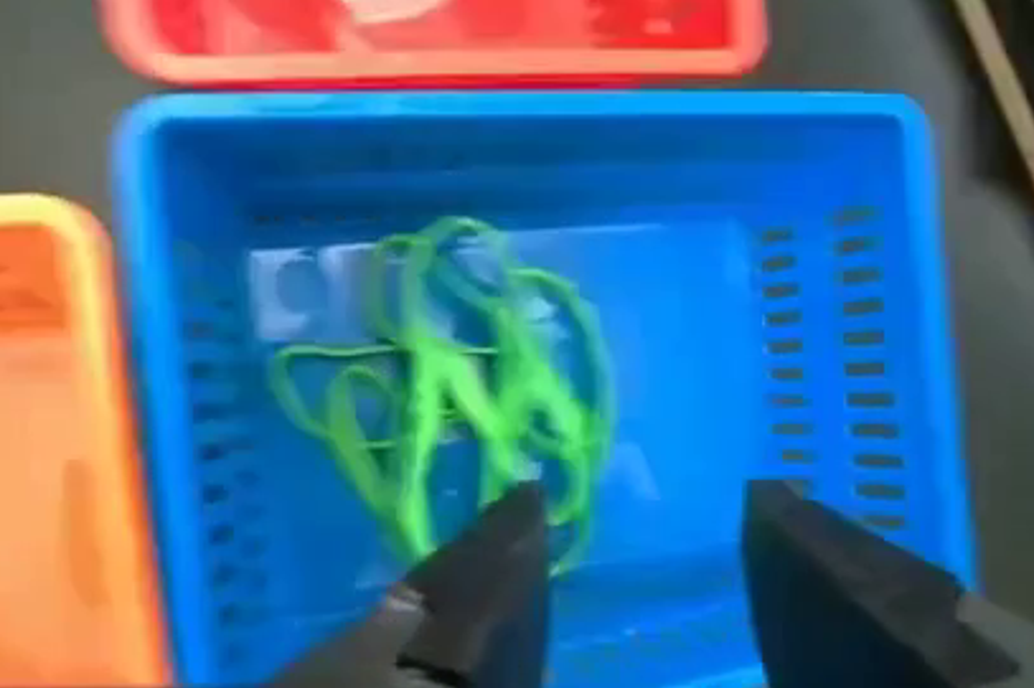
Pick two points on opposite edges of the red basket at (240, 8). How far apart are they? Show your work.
Real span: about 11.6 cm
Opposite edges: (102, 8), (763, 8)
Span in pixels = 763 - 102 = 661 px
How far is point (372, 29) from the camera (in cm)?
19.0
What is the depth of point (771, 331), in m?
0.22
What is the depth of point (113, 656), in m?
0.17
